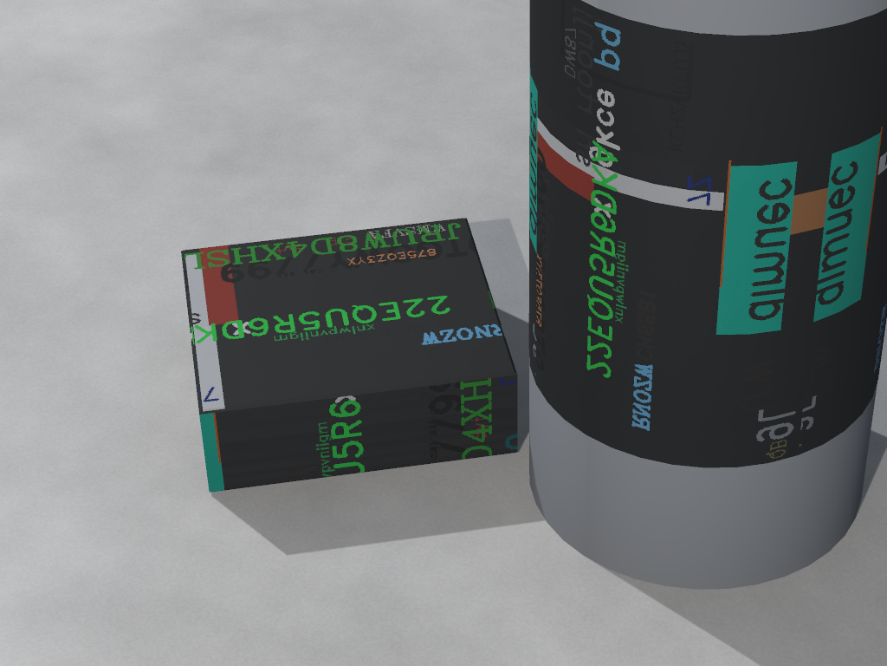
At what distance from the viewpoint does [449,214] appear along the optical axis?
629 millimetres

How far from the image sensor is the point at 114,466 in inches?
21.11

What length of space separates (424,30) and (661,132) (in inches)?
12.61

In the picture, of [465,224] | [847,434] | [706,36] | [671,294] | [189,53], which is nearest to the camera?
[706,36]

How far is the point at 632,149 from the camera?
0.424m

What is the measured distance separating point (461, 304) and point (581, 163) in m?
0.114

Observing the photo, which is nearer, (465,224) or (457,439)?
(457,439)

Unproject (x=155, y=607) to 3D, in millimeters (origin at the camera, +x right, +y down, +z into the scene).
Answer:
(-72, 68, 493)

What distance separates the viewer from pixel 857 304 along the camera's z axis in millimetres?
455

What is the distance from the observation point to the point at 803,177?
422 millimetres

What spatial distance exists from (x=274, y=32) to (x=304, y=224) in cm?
12.7

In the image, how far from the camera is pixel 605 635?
0.482m

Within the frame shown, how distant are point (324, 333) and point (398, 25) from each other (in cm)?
22.6

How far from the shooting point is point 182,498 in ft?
1.723

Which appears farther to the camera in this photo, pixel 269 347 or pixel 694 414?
pixel 269 347

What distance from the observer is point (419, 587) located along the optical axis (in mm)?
496

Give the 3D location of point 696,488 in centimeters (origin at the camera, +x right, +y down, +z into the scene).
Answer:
(6.0, 3.7, 47.4)
